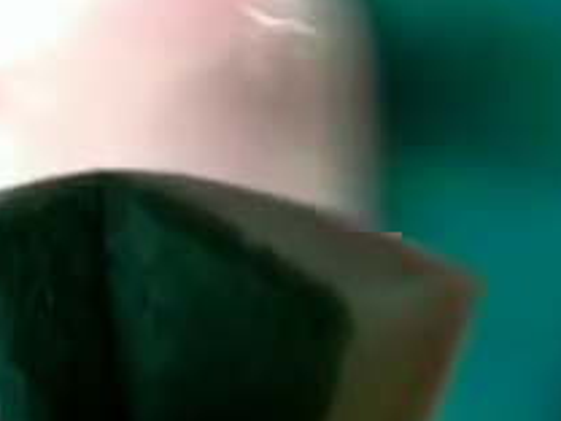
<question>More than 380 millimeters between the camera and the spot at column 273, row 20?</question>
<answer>Nope</answer>
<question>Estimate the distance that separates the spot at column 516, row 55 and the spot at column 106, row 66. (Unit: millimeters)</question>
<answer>81</answer>
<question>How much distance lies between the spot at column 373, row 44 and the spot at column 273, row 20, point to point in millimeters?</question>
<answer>20</answer>
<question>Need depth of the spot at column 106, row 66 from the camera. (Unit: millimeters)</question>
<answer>187</answer>
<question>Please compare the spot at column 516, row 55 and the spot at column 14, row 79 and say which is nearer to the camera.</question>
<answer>spot at column 516, row 55</answer>
